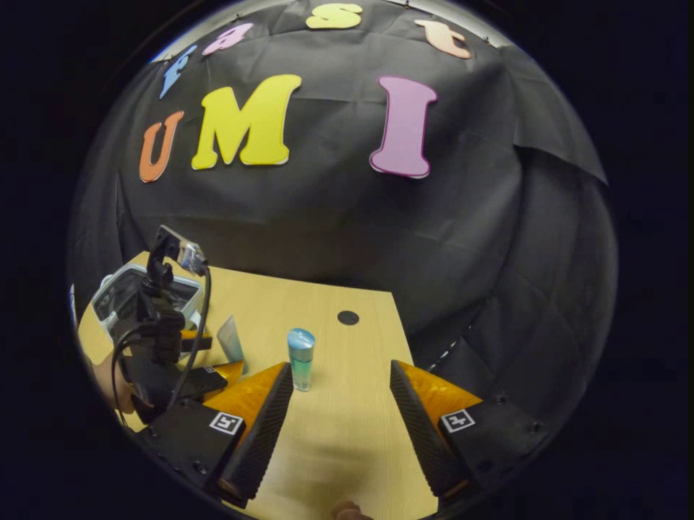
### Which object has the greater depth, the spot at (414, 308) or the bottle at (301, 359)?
spot at (414, 308)

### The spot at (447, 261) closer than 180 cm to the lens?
yep

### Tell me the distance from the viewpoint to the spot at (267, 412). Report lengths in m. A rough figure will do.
0.08

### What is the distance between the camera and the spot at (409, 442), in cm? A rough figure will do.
28

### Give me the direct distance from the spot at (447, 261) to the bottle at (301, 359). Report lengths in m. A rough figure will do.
0.63

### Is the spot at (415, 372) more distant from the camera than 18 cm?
nope

